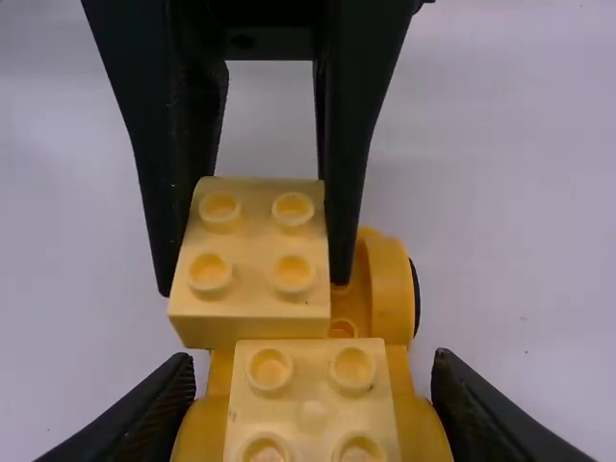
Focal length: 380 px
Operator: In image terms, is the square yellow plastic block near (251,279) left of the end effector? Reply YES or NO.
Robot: YES.
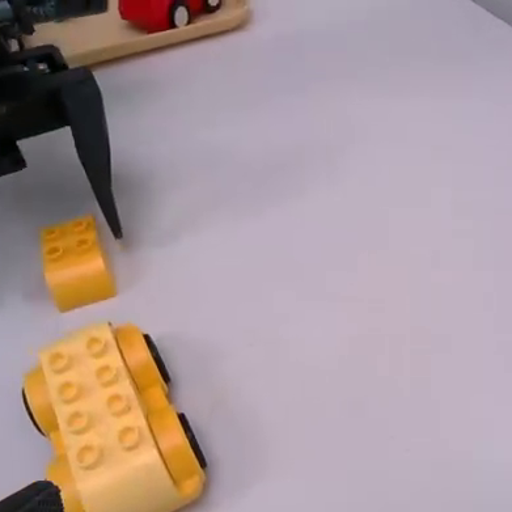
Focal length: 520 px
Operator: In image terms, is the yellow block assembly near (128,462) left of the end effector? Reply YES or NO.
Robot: YES.
